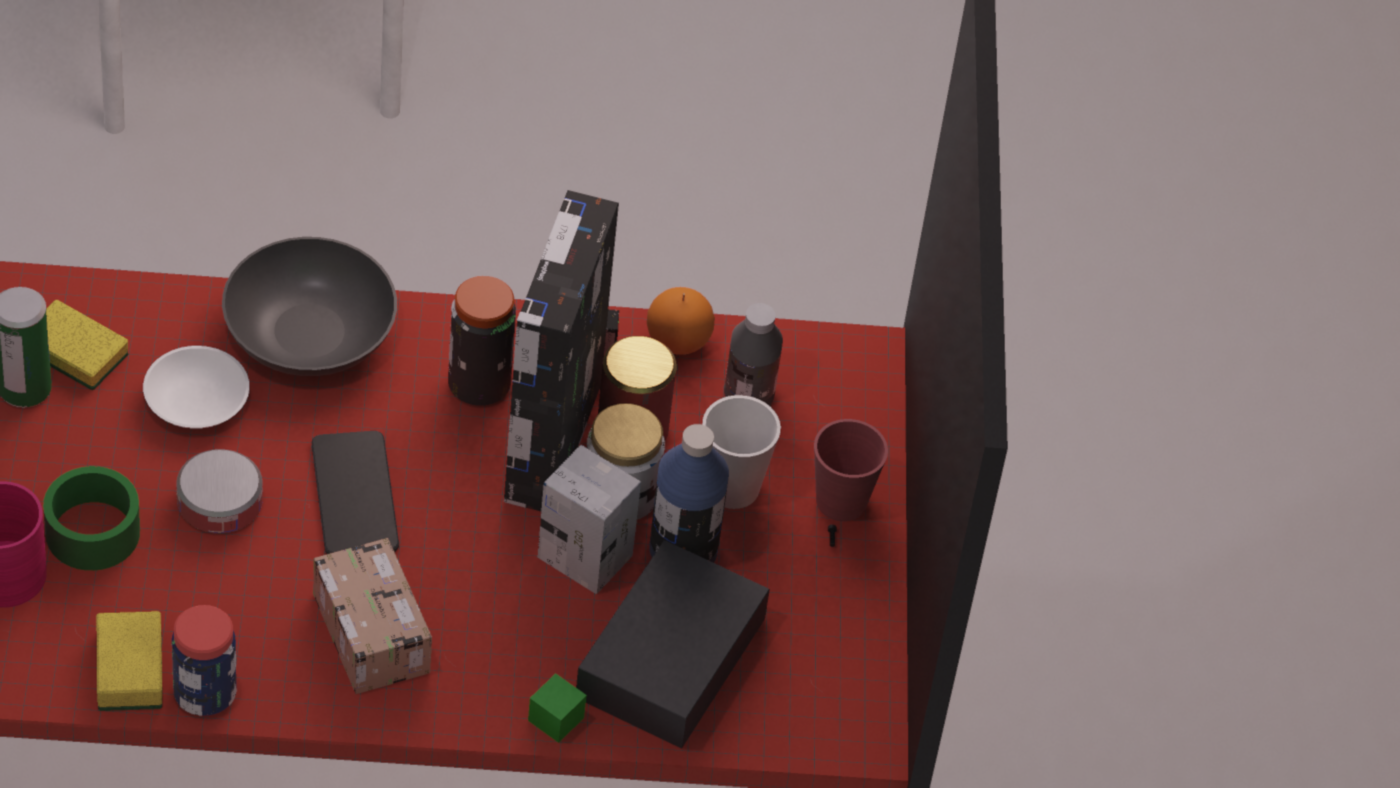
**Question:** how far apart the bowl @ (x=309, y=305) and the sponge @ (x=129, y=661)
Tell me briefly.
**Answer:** Approximately 0.5 m.

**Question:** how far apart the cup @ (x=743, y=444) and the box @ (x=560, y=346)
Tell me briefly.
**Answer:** Approximately 0.3 m.

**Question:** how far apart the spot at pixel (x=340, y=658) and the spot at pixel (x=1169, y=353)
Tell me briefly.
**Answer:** Approximately 1.8 m.

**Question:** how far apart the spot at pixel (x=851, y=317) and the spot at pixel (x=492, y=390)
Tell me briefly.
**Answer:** Approximately 1.4 m.

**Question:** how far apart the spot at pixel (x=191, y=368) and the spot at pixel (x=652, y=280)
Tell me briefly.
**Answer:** Approximately 1.4 m.

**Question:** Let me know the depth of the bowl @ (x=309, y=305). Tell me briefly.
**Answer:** The bowl @ (x=309, y=305) sits about 4.2 m away.

